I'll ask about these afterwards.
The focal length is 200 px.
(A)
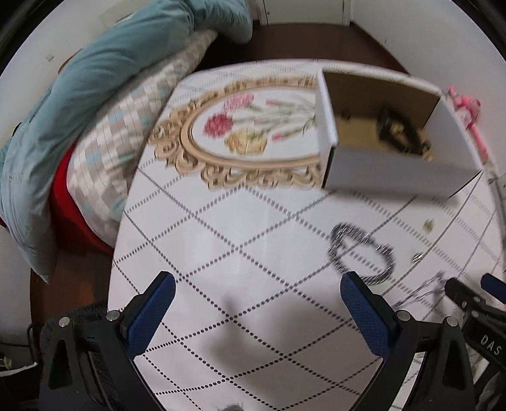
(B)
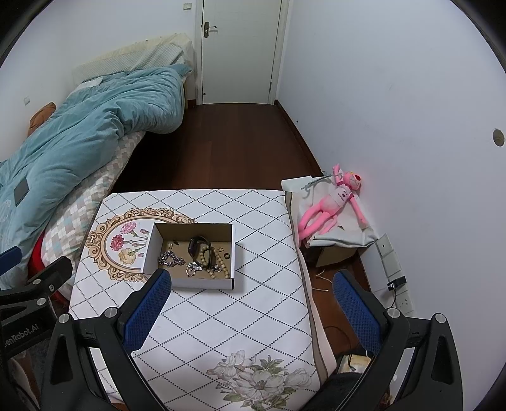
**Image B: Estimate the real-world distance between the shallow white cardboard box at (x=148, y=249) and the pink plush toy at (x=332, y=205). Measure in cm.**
74.9 cm

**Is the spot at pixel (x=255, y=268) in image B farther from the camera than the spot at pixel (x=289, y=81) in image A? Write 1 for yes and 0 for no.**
1

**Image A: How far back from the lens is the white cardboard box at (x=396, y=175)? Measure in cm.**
14.6 cm

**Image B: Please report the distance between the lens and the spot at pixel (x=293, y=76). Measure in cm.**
144.4 cm

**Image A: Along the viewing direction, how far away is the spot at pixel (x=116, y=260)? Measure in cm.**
20.4 cm

